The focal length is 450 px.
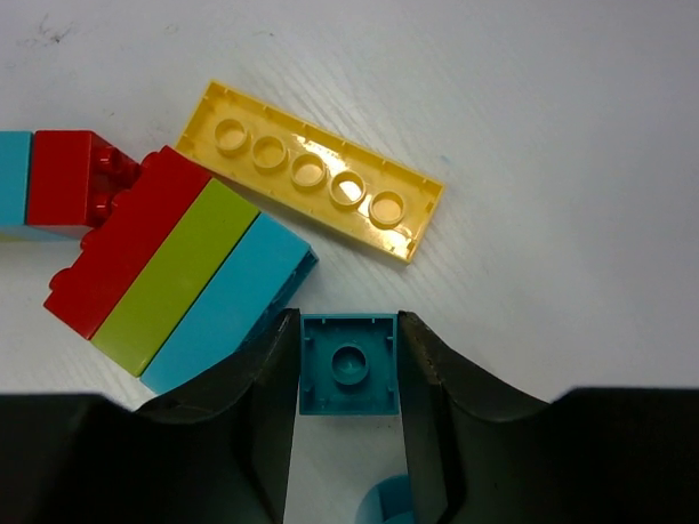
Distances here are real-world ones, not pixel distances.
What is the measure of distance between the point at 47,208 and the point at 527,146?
6.66 inches

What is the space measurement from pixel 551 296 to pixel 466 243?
37mm

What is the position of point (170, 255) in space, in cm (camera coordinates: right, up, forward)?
(-5.5, 0.2, 13.7)

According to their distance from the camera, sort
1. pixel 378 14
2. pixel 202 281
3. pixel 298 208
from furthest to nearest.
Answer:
pixel 378 14 → pixel 298 208 → pixel 202 281

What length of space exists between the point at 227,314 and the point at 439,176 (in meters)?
0.093

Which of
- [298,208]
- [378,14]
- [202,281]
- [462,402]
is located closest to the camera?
[462,402]

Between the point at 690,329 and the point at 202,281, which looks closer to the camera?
the point at 202,281

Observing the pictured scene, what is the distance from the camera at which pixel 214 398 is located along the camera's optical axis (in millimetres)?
77

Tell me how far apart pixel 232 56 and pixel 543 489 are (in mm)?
182

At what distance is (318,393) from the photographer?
13.9 cm

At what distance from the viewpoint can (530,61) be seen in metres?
0.176

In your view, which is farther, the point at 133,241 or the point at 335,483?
the point at 335,483

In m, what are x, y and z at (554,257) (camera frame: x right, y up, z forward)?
(0.077, 0.002, 0.168)

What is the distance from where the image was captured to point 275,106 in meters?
0.175

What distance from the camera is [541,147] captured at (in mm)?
173

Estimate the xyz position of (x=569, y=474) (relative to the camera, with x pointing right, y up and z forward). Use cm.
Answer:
(1.8, -1.8, 3.8)

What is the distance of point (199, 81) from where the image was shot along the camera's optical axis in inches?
6.94

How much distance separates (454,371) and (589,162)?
0.123 metres

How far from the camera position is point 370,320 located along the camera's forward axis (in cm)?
14.0

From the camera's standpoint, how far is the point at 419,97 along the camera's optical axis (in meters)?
0.175

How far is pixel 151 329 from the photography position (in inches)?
5.31

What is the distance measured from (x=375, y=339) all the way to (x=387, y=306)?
0.027 meters
